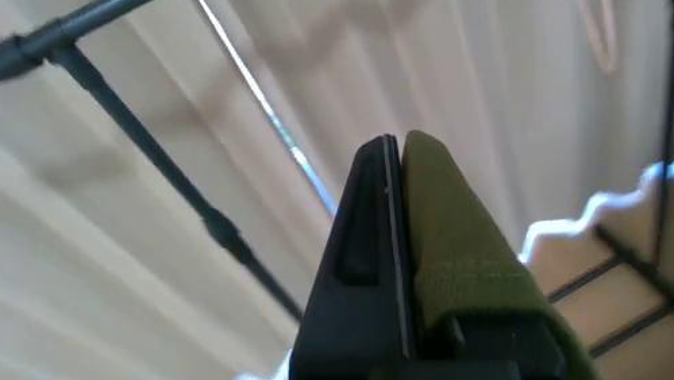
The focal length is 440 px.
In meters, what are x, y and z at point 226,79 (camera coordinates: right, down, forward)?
(-0.179, -0.180, 0.713)

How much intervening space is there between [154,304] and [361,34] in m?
0.77

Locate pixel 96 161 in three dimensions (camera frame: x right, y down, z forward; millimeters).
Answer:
(-406, -49, 764)

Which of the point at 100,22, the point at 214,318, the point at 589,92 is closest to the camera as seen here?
the point at 100,22

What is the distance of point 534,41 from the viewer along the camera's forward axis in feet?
2.69

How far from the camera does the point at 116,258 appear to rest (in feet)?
2.95

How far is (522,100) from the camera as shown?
91.3cm

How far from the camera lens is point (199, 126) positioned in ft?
2.59

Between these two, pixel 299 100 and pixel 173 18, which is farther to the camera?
pixel 299 100

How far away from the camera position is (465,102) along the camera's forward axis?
853 millimetres

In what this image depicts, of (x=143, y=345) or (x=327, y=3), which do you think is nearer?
(x=327, y=3)

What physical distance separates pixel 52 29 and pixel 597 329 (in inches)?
47.13

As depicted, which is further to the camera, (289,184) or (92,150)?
(289,184)

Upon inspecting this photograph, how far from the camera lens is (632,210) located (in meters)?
1.20

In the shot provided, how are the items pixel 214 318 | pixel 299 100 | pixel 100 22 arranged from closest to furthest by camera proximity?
pixel 100 22 < pixel 299 100 < pixel 214 318

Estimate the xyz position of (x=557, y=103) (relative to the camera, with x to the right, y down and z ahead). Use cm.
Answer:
(47.9, -19.0, 92.2)

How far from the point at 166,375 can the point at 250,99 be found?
32.64 inches

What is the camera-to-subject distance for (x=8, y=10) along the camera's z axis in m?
0.59

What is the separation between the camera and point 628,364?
38.11 inches

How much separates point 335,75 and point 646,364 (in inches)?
36.79

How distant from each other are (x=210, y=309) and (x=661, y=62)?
1.19m

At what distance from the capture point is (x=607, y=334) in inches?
40.38

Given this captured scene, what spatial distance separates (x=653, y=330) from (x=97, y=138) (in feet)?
4.02
